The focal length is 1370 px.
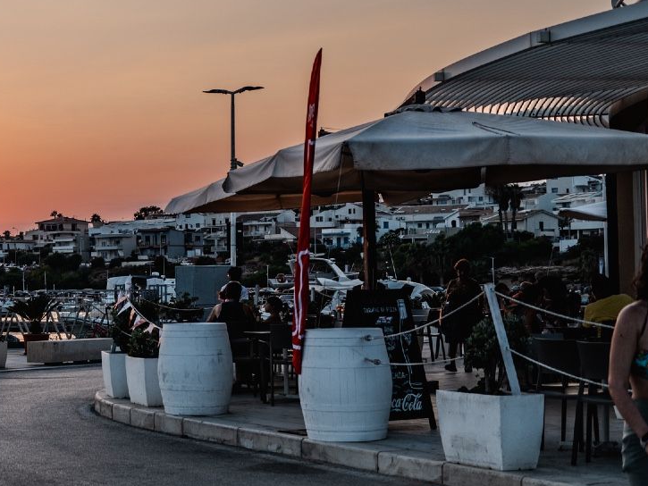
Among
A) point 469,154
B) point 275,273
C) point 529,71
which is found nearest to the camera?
point 469,154

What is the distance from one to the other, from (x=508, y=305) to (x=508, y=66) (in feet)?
10.1

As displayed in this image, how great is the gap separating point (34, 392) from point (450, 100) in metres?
8.44

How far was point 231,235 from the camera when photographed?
34.0 meters

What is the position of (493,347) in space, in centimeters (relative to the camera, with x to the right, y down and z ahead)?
(132, 82, 1127)

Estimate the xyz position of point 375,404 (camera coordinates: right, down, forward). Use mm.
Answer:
(449, 1469, 12861)

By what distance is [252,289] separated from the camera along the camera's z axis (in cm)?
4397

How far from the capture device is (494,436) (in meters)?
10.8

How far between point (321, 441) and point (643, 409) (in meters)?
6.87

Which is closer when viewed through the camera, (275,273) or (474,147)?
(474,147)

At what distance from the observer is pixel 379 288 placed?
14.9 meters

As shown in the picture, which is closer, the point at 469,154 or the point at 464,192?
the point at 469,154

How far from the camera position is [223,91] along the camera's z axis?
42.4 m

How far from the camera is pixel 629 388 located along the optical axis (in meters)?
6.16

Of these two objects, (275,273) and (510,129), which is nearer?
(510,129)

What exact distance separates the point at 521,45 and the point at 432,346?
12.8 m

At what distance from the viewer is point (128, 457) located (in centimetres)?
1301

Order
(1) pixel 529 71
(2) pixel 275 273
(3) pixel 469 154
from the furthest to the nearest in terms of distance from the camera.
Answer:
(2) pixel 275 273 > (1) pixel 529 71 > (3) pixel 469 154

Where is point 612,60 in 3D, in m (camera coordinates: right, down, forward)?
(3.14, -2.03, 15.65)

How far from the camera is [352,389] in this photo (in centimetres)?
1277

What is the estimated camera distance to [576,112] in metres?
23.1

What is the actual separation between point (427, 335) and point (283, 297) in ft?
16.2

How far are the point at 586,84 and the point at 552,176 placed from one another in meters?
3.12
